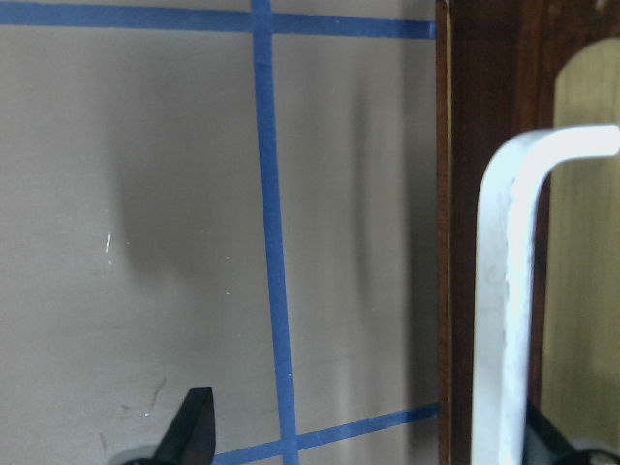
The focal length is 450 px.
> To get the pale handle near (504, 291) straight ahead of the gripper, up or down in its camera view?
up
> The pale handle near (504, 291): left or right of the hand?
right
